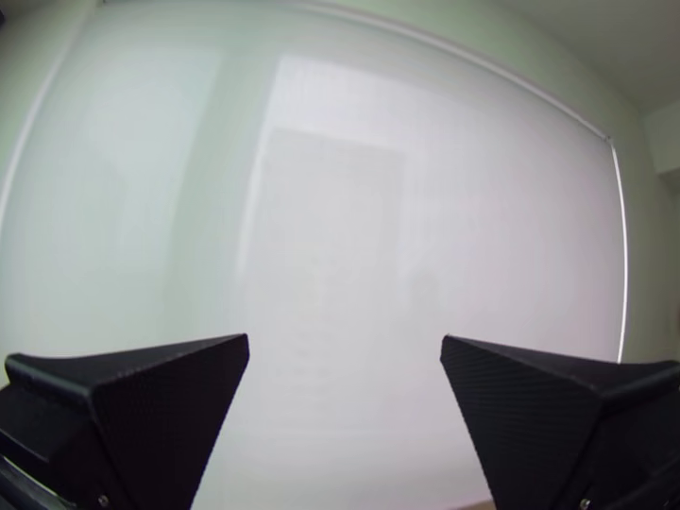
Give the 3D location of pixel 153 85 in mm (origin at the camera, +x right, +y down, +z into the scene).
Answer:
(-412, -375, 562)

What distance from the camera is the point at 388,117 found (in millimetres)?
679

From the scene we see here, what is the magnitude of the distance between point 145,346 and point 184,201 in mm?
278

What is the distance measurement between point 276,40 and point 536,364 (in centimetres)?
81.4

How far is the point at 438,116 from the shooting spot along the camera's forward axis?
2.340 feet

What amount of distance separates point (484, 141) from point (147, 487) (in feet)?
2.865

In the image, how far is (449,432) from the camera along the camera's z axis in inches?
24.37

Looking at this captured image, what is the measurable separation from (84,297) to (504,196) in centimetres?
96.2

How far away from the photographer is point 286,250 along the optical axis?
59.0 centimetres

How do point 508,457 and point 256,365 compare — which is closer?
point 508,457

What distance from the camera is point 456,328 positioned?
65.3cm

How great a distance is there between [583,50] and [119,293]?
1.825 m

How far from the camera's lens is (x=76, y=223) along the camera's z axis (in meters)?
0.494

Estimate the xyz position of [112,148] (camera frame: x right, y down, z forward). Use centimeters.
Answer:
(-46.9, -22.1, 52.8)

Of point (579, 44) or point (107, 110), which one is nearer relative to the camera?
point (107, 110)

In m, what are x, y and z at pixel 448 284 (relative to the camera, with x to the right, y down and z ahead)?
(0.227, 0.062, 0.660)

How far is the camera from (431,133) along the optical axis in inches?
27.57

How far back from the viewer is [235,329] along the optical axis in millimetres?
550

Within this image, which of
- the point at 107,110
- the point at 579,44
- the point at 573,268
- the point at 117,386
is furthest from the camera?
the point at 579,44

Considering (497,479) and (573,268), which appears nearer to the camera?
(497,479)

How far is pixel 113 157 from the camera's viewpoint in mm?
527

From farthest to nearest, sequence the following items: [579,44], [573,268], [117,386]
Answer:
1. [579,44]
2. [573,268]
3. [117,386]

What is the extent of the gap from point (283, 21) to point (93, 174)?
572mm
